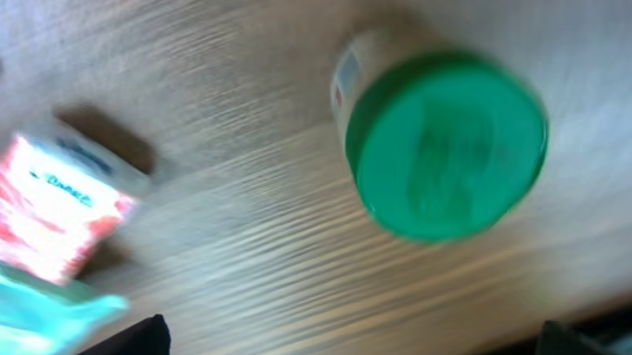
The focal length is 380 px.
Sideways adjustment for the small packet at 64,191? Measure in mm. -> 131 mm to the left.
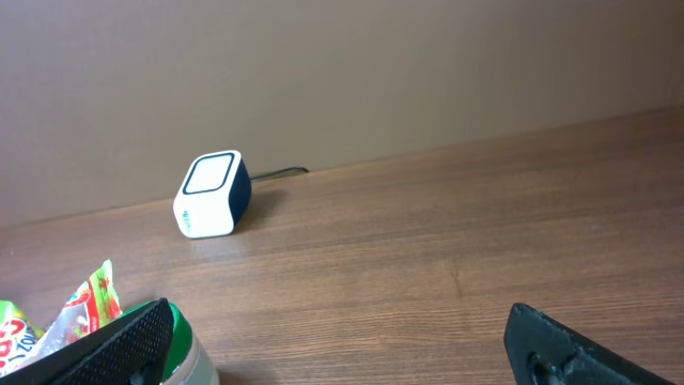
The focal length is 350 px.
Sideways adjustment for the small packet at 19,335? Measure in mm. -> 304 mm to the left.
